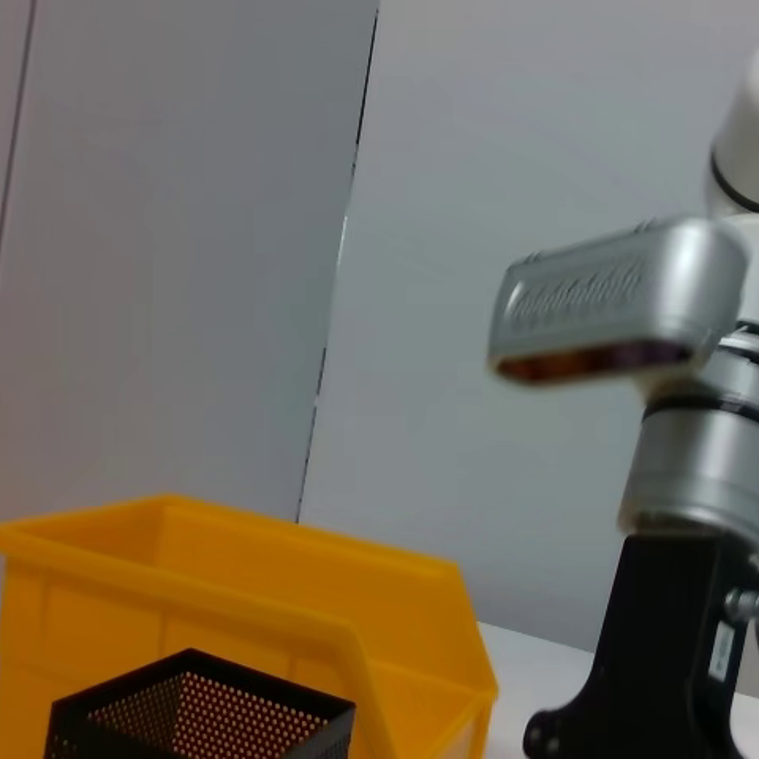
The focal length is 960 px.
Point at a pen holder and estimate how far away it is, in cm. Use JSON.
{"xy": [190, 713], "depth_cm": 35.8}
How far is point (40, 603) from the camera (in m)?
0.43
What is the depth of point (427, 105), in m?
0.90
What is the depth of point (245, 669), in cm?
35.3
